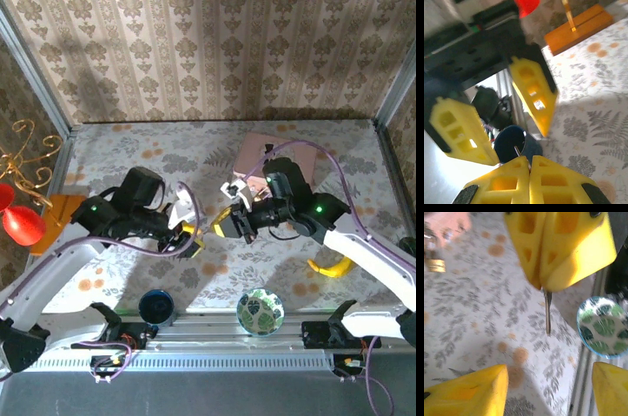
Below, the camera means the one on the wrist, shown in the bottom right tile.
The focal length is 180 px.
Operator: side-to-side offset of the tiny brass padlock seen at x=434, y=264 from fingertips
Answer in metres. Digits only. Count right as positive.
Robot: -0.233
